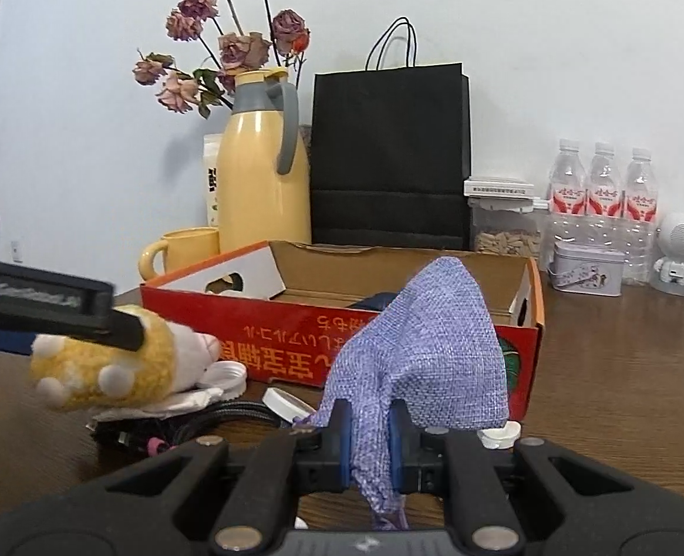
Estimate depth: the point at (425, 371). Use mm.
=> 141mm.
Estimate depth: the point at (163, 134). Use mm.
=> 952mm.
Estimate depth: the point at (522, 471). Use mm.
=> 77mm.
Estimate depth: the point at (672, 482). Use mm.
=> 181mm.
